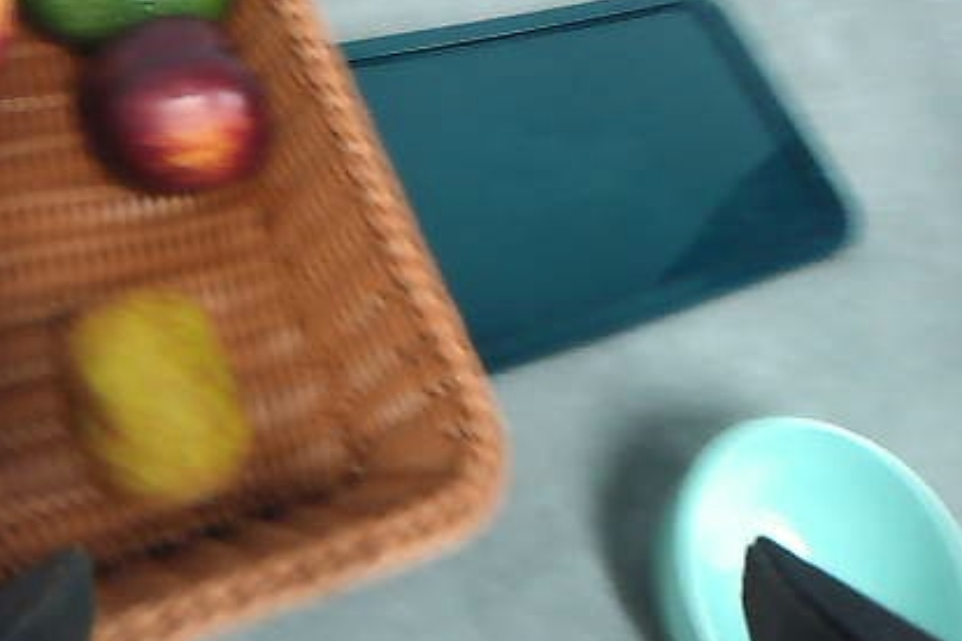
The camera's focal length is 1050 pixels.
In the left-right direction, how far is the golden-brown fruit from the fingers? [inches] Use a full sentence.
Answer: The arm's lateral step to align the jaws with the golden-brown fruit is 3.2 in to the left.
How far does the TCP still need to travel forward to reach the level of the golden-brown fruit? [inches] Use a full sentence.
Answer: The gripper's remaining advance to be level with the golden-brown fruit is 7.3 in.
